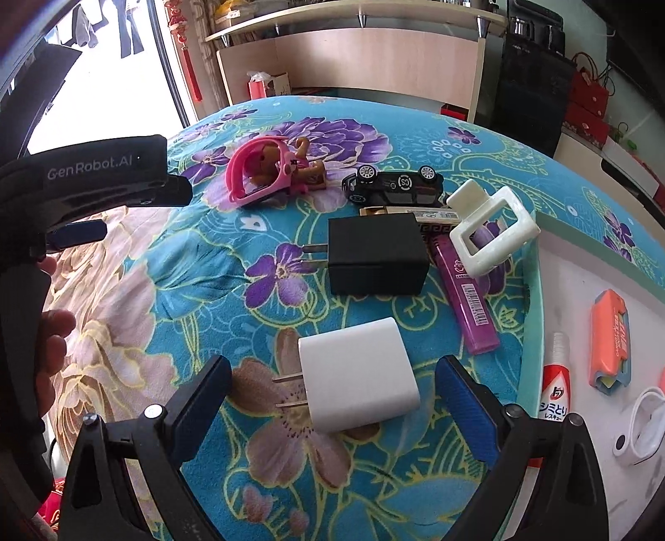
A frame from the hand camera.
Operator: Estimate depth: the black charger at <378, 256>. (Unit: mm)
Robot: 121 mm
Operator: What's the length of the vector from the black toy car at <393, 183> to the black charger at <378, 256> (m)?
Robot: 0.068 m
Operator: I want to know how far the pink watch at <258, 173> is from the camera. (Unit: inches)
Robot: 7.6 in
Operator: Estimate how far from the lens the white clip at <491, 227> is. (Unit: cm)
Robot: 16.7 cm
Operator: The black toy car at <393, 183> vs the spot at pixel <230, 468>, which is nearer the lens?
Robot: the spot at pixel <230, 468>
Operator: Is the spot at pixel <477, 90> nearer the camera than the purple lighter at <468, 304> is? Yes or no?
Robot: no
